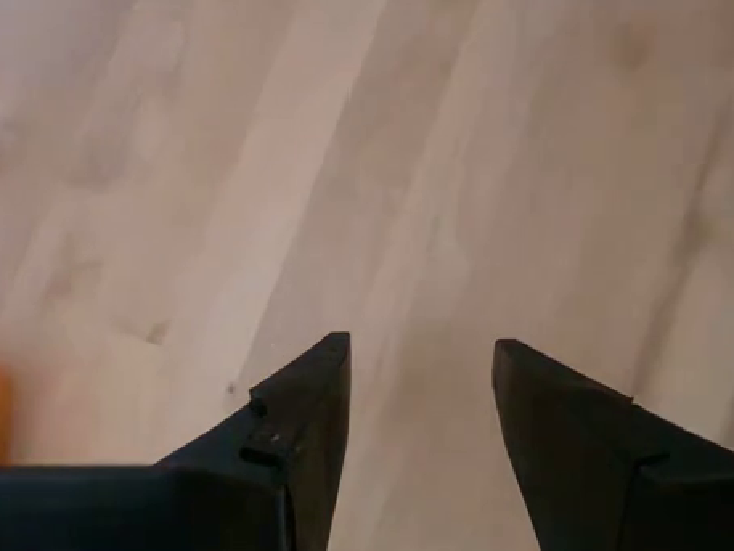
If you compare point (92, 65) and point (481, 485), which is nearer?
point (481, 485)

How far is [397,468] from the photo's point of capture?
25.5 cm

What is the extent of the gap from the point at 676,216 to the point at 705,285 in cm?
3.7

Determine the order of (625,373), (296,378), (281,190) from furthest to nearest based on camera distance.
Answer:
1. (281,190)
2. (625,373)
3. (296,378)

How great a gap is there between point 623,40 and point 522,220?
0.364 ft

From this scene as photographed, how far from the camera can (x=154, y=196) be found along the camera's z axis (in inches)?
11.21

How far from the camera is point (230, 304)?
0.27m

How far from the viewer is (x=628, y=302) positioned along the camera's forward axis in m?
0.25

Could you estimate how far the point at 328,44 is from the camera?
28.5cm

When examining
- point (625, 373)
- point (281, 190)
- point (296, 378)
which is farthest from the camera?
point (281, 190)

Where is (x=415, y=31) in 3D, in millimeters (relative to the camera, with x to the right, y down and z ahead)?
(26, -132, 281)

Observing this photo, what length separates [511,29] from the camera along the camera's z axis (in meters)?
0.28

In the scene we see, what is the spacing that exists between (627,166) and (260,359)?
21.1 cm

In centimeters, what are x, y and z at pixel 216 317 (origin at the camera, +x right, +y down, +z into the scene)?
(-7.9, 2.2, 27.3)

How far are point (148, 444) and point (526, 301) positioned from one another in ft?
0.68

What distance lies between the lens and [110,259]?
0.28 meters

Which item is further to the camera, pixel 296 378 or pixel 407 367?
pixel 407 367

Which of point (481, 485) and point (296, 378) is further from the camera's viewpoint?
point (481, 485)

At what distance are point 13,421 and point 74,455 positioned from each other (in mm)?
39

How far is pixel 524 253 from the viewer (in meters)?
0.26

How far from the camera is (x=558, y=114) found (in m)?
0.27

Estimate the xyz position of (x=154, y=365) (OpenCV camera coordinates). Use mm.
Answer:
(-111, 47, 274)

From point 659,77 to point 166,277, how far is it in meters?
0.28
